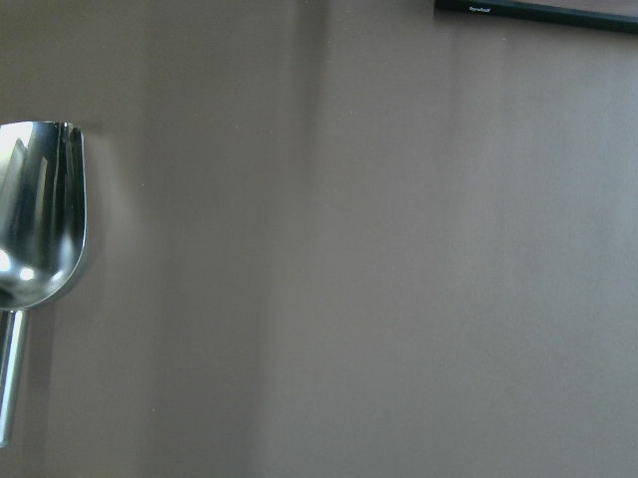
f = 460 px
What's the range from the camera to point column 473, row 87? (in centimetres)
36 cm.
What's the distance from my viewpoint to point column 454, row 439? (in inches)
14 in.
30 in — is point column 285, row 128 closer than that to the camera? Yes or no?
Yes.
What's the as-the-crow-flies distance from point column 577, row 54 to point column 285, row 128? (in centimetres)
23 cm.
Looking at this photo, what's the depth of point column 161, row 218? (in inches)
14 in.
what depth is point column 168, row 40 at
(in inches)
14 in.
